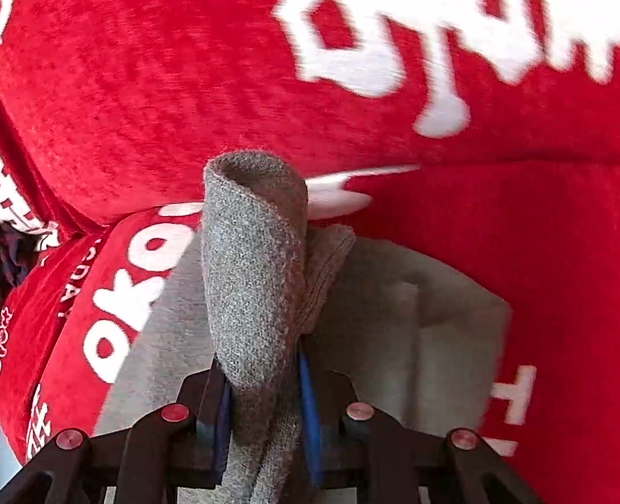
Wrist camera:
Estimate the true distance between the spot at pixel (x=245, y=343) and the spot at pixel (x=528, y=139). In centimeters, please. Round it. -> 18 centimeters
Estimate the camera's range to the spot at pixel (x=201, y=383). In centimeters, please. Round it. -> 9 centimeters
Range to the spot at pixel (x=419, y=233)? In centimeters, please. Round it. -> 22 centimeters
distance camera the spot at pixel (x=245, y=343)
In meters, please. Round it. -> 0.11 meters
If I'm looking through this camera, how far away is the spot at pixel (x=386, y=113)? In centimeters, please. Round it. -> 18 centimeters
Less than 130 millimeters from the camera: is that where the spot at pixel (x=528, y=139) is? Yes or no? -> no
